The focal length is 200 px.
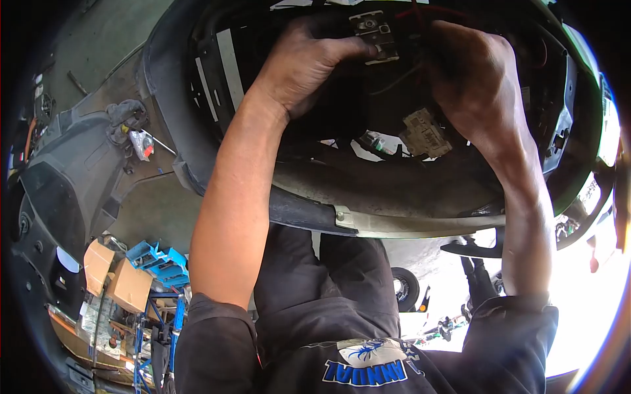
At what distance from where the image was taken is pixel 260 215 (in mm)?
203

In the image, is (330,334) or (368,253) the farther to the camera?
(368,253)

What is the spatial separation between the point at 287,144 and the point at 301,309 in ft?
1.100

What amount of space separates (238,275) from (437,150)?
1.020ft

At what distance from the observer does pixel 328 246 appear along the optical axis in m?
0.564

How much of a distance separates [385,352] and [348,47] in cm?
32.5

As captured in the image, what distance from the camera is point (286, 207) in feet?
0.895

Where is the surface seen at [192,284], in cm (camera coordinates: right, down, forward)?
(-14.8, 9.5, 19.3)

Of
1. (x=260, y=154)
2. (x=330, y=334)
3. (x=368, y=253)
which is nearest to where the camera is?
(x=260, y=154)

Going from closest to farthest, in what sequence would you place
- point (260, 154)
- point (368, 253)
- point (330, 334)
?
point (260, 154), point (330, 334), point (368, 253)

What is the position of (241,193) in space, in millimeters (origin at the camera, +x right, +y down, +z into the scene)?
(-71, -9, 180)

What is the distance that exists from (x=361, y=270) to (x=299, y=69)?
17.07 inches

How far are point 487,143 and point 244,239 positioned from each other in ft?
0.766

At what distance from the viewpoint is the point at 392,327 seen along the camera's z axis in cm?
38.8

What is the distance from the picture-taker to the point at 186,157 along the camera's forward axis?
0.257 meters

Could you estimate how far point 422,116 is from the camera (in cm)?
23.5

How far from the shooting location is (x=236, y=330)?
0.597ft

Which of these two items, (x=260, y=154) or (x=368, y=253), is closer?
(x=260, y=154)

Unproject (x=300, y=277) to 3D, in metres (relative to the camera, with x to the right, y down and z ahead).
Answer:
(-0.039, 0.168, 0.435)

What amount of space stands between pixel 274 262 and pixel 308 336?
185 millimetres

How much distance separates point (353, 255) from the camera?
1.634ft

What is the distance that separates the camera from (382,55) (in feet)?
0.520
